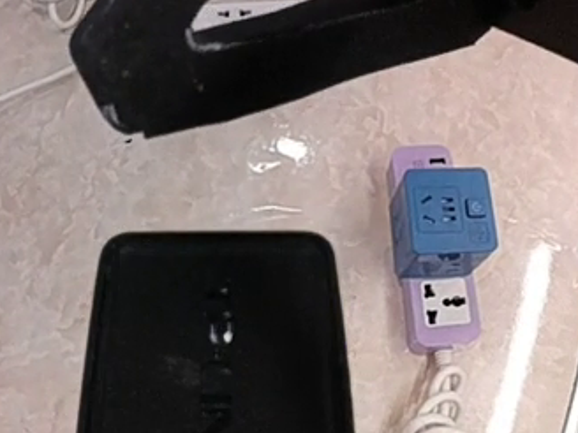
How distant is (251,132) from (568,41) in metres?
0.439

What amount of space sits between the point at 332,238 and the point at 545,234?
0.592ft

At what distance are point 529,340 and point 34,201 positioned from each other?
41.8 cm

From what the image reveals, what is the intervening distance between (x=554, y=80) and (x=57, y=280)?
0.484 meters

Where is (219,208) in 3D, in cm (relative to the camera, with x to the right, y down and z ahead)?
(-5.5, -0.6, 49.5)

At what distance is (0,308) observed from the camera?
1.496ft

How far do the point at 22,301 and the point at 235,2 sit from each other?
32.5cm

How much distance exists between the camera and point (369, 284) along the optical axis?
1.552 ft

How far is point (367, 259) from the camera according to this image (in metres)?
0.481

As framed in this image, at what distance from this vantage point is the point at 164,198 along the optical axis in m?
0.498

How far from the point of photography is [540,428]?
1.405ft

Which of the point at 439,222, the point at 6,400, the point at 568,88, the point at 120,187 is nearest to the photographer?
the point at 439,222

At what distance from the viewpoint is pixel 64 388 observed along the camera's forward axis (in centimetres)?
43.3

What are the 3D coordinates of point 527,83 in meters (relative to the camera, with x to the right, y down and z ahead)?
(0.228, -0.122, 0.554)

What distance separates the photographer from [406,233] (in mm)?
408

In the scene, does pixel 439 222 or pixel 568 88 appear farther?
pixel 568 88

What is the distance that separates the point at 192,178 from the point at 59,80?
171mm

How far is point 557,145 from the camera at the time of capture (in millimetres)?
527

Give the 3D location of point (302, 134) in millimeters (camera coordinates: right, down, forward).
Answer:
(12, -69, 524)

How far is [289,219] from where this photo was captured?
0.493m

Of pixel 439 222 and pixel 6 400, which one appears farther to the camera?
pixel 6 400

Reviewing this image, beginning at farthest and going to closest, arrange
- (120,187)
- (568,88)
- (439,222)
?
1. (568,88)
2. (120,187)
3. (439,222)
